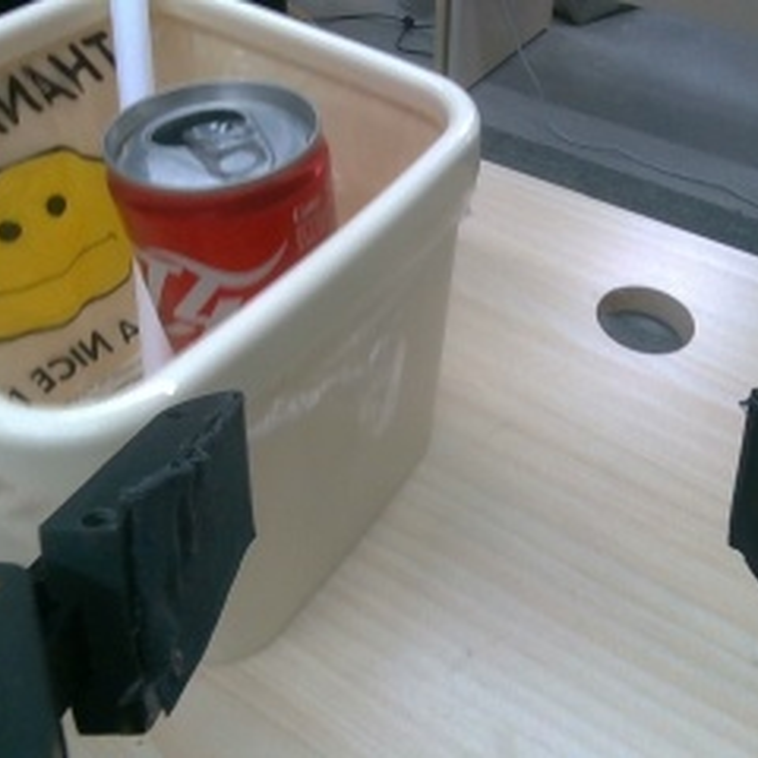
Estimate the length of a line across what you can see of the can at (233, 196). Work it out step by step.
True span: about 5.2 cm
Opposite edges: (131, 236), (328, 160)
Apparent span = sqrt((328 - 131)^2 + (236 - 160)^2) = 211 px
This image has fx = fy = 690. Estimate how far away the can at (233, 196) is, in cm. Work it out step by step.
Distance from the camera = focal length * true span / apparent span = 690 * 5.2 / 211 = 17.0 cm
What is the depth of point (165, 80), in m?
0.259
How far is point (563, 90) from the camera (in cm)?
178.6
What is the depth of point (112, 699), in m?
0.067
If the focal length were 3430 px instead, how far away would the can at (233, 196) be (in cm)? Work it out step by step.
Distance from the camera = focal length * true span / apparent span = 3430 * 5.2 / 211 = 84.5 cm
